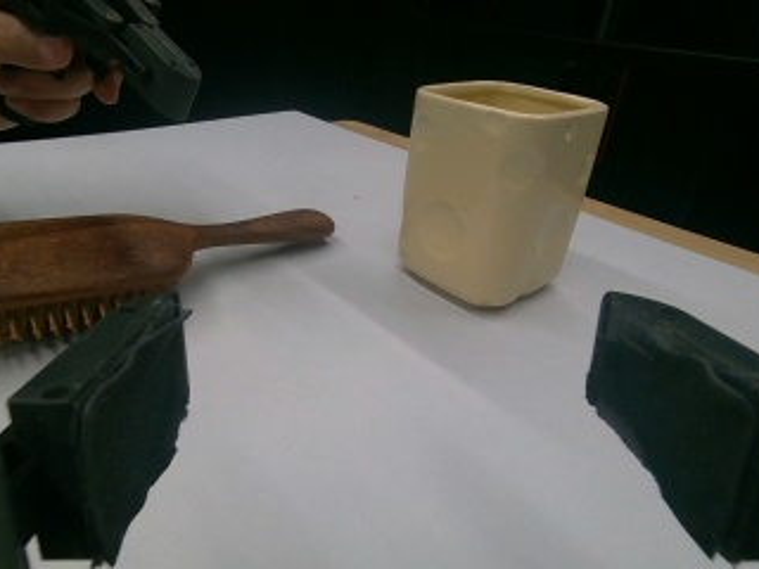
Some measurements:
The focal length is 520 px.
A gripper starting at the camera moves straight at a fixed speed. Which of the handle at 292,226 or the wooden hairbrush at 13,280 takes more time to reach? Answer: the handle
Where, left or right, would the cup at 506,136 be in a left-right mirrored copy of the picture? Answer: left
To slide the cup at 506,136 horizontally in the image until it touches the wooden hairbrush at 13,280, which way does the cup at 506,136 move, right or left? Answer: left
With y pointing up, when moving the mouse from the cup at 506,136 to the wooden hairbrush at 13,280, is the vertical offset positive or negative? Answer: negative
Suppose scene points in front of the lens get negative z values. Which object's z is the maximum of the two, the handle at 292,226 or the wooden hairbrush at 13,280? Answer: the wooden hairbrush
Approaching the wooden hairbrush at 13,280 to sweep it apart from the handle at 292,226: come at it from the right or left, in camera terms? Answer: right
